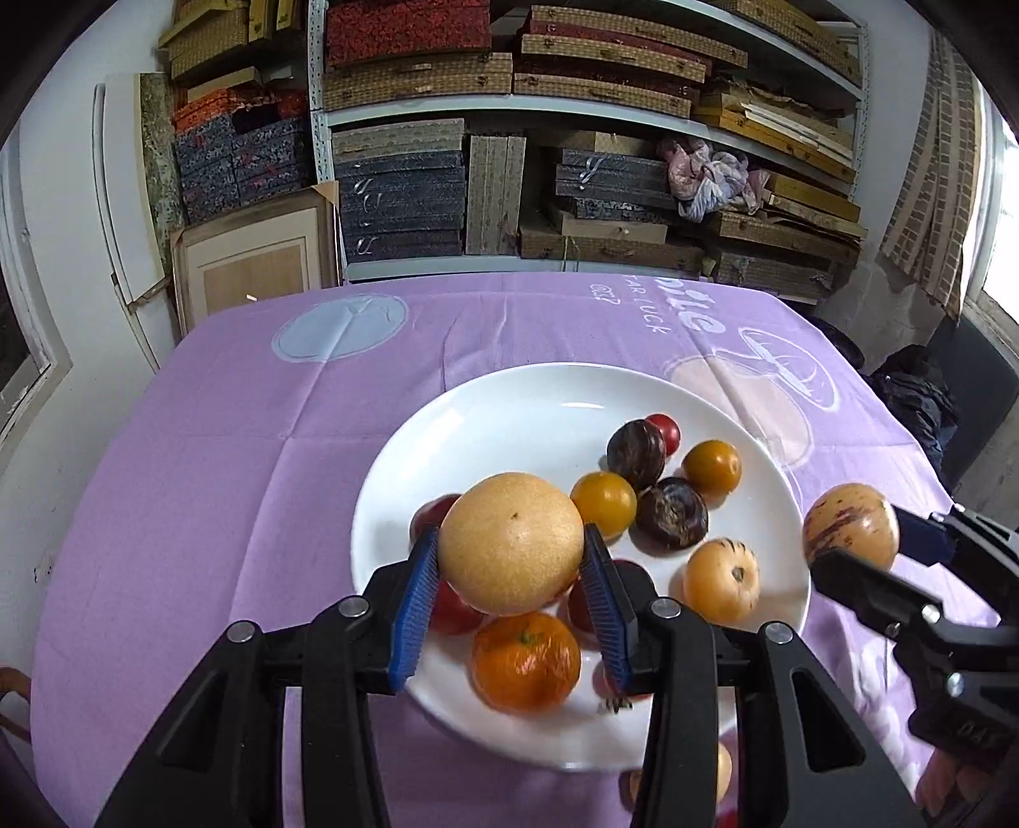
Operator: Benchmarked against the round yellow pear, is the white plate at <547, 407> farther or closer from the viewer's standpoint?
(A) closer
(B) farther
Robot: B
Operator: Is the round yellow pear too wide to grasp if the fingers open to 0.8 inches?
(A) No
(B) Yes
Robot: B
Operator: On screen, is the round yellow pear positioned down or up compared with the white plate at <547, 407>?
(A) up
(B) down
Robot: B
